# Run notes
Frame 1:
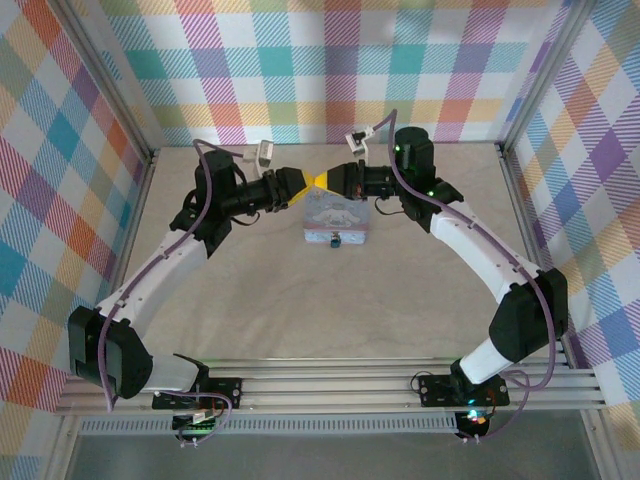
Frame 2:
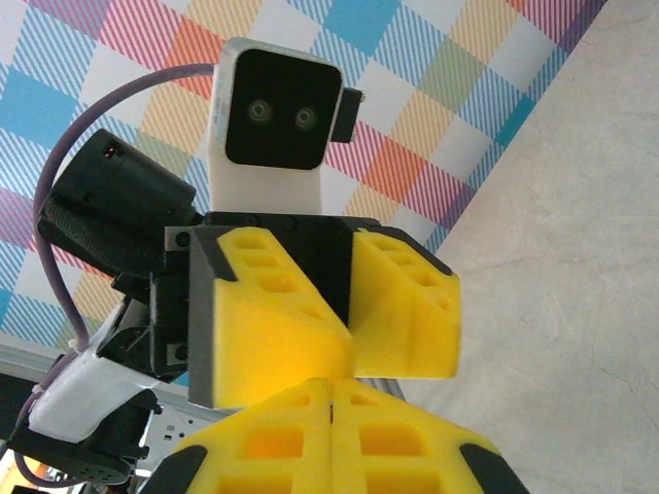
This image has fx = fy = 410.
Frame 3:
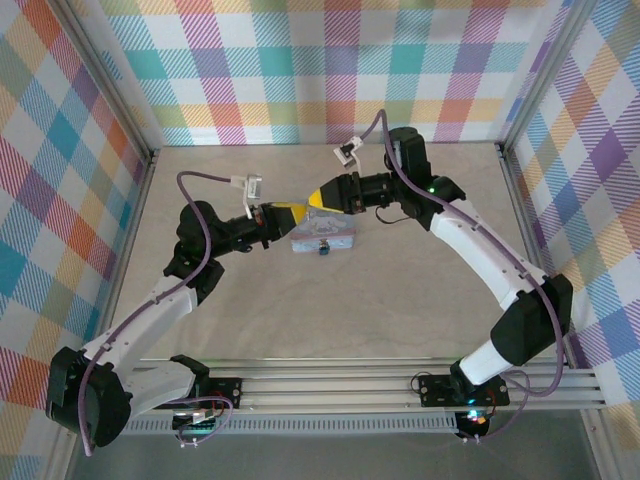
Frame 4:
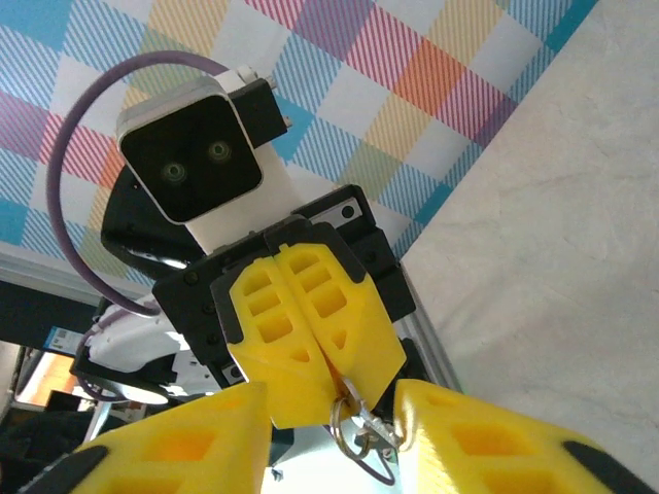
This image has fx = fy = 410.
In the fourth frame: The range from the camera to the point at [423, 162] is 27.8 in.
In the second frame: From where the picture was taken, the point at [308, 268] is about 6.7 in away.
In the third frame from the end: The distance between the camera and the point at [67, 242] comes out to 8.5 in.
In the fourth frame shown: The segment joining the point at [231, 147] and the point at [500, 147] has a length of 21.7 in.
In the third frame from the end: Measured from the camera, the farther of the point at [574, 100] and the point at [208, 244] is the point at [574, 100].
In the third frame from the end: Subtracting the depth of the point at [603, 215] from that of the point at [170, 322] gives -11.4 in.
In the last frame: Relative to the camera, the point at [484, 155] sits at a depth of 24.7 in.
